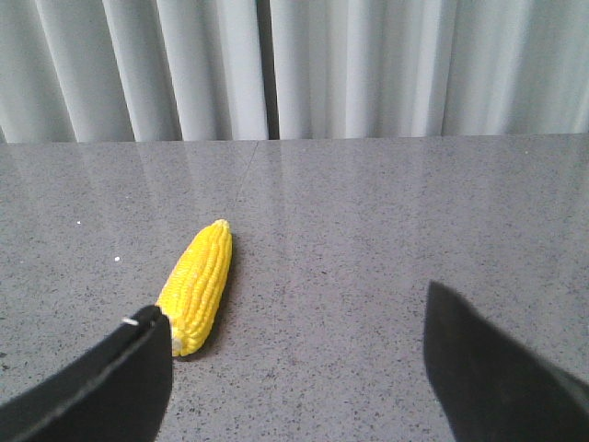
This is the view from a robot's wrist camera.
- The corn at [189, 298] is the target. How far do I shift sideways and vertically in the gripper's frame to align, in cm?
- To center the corn at [189, 298] on the tool axis, the gripper moves 8.9 cm left and 12.8 cm down.
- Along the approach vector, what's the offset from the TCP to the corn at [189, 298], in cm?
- Along the gripper's pointing direction, the corn at [189, 298] lies ahead of the fingertips by 22.5 cm.
